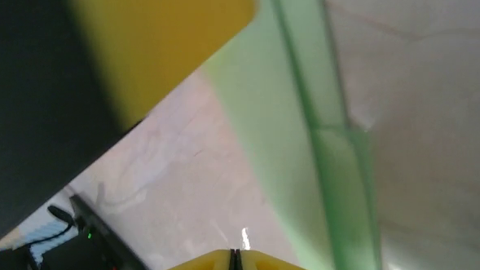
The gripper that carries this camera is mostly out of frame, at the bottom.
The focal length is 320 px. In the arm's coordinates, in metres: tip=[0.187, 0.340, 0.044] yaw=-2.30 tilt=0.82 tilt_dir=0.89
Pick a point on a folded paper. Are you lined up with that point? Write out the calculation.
Folded paper: at (291, 135)
Where the gripper would land, going straight down: (303, 213)
Gap right in the image ≈ -0.006 m
Gap up in the image ≈ 0.028 m
Image right, in the arm's axes = (cos(yaw), sin(yaw)) = (cos(-2.30), sin(-2.30)) = (-0.666, -0.746)
Image up, in the arm's axes = (-sin(yaw), cos(yaw)) = (0.746, -0.666)
Move = gap right · image right + gap up · image up = -0.006 · (-0.666, -0.746) + 0.028 · (0.746, -0.666) = (0.025, -0.014) m
Target = tip + move = (0.187, 0.340) + (0.025, -0.014) = (0.212, 0.326) m
Length of the move = √(0.025² + (-0.014)²) = 0.029 m
Lined up (within 0.02 m)? 0.029 ≥ 0.02, so no
